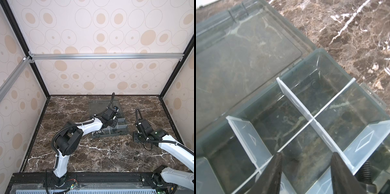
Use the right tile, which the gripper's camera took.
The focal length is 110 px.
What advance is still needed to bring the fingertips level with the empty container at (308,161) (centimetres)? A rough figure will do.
In the gripper's forward direction, the gap from the tips to the empty container at (308,161) measures 4cm.

